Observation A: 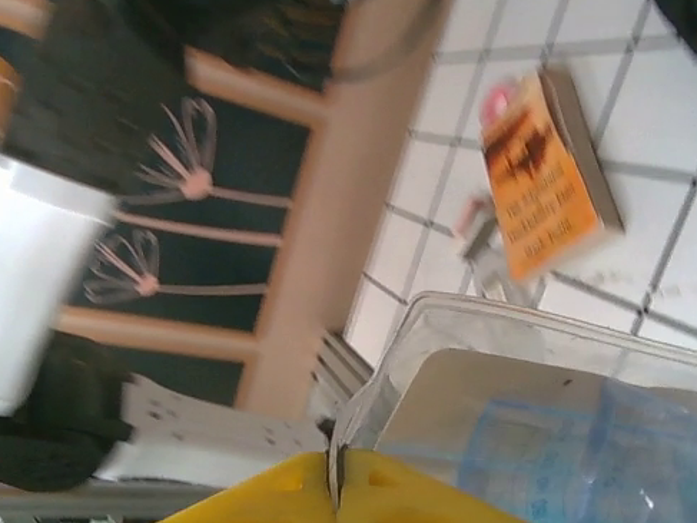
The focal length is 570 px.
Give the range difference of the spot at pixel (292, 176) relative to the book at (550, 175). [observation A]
It's 11.2 inches deeper.
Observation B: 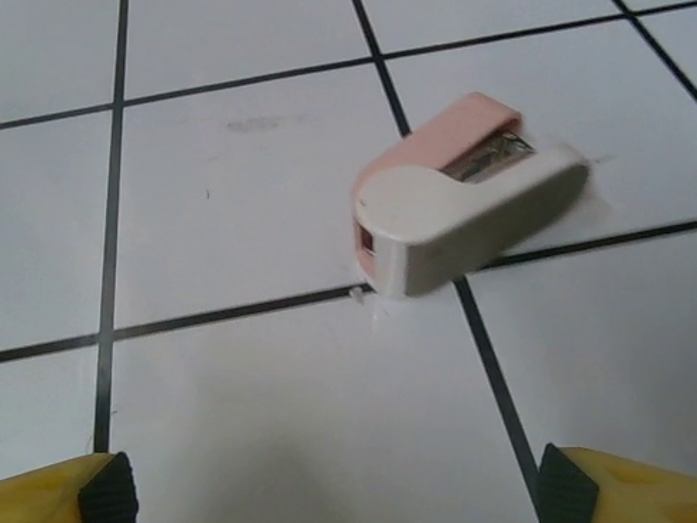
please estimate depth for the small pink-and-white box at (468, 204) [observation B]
I'd estimate 5.6 inches.
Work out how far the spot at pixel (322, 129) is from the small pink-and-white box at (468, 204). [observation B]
roughly 2.9 inches
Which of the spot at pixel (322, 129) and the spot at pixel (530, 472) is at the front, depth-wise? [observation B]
The spot at pixel (530, 472) is closer to the camera.
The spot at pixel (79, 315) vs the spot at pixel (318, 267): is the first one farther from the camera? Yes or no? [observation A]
no
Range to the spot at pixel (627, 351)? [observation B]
Close to 5.7 inches.
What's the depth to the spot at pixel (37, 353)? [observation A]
Looks like 12.0 inches.
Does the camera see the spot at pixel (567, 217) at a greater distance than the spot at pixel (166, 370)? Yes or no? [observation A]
no
